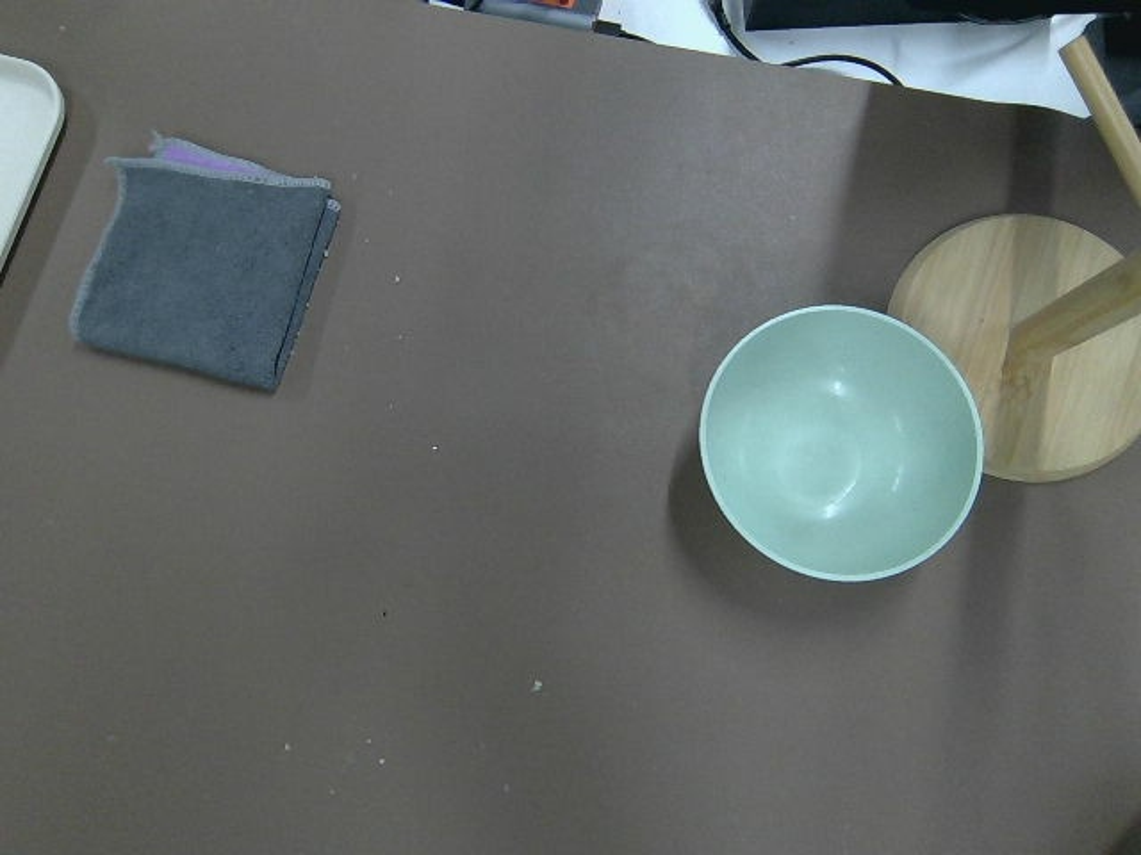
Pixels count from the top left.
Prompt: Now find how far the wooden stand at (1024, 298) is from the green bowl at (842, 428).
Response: about 12.6 cm

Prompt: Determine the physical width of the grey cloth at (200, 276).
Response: about 12.5 cm

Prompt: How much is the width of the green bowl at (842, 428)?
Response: about 13.3 cm

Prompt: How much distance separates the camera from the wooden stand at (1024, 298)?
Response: about 44.9 cm

